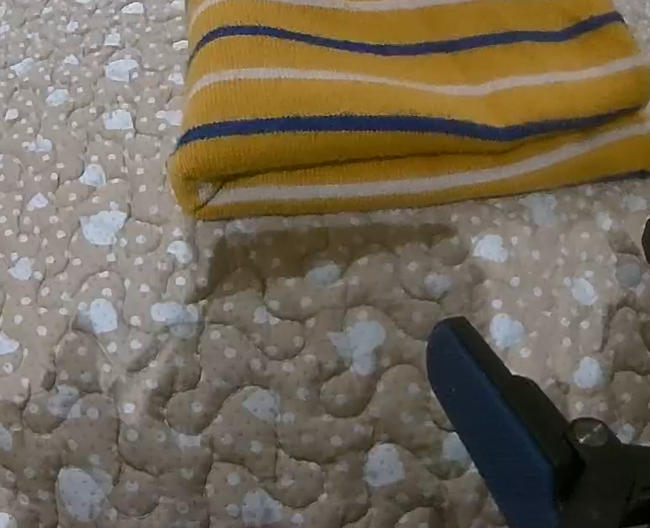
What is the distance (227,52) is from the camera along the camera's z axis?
0.174 metres

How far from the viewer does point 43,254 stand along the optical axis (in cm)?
17.7

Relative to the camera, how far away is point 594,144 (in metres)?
0.200

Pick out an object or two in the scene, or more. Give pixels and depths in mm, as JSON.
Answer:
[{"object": "beige dotted quilt", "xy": [13, 194], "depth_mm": 190}]

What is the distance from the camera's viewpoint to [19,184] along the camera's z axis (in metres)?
0.194

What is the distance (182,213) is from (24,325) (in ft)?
0.240

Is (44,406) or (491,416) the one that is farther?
(44,406)

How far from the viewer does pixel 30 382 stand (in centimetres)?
15.0

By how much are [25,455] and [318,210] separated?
0.436 feet

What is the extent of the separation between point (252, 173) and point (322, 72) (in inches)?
1.74

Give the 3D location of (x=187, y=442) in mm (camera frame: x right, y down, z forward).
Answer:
(-39, 55, 148)

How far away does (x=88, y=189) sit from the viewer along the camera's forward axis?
0.640ft

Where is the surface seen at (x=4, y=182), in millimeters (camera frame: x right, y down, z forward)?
(-138, -32, 194)

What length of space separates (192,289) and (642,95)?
8.06 inches

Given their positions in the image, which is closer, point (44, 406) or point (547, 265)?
point (44, 406)

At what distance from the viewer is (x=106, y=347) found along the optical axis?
0.160m

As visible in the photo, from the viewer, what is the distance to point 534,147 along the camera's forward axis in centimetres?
19.7
